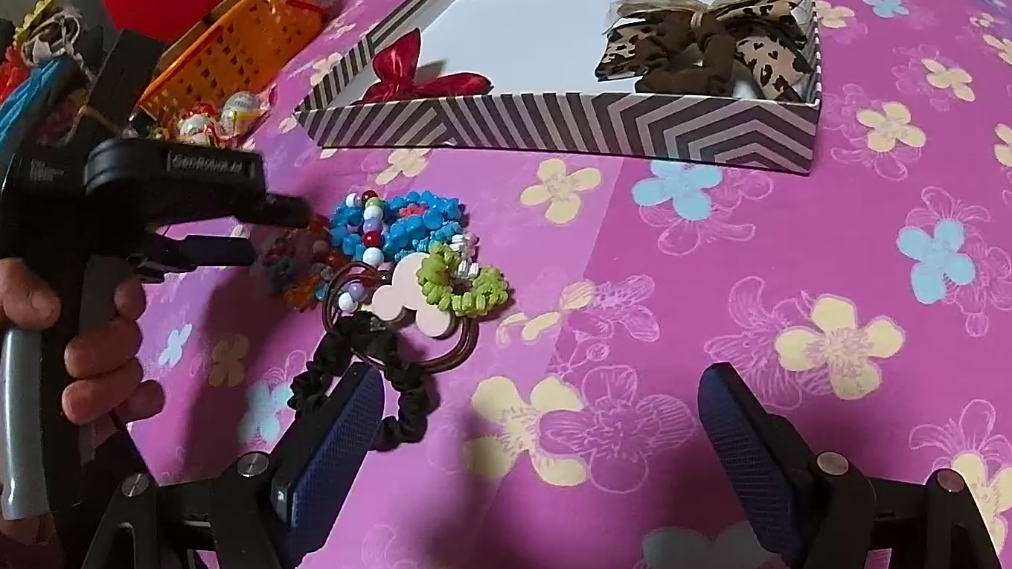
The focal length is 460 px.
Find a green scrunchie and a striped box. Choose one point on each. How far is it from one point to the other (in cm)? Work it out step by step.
Green scrunchie: at (486, 294), depth ~ 17.2 cm
Striped box: at (754, 133), depth ~ 16.3 cm
Difference across the image ~ 12.2 cm
Depth difference = 17.2 - 16.3 = 0.9 cm
Straight-line distance = sqrt(difference across the image**2 + depth difference**2) = sqrt(12.2**2 + 0.9**2) = 12.2 cm
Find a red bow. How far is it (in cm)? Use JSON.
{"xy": [395, 62], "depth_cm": 30.1}
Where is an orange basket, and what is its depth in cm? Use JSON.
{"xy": [242, 53], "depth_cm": 47.7}
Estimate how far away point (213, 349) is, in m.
0.230
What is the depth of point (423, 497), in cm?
14.3
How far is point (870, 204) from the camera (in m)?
0.150
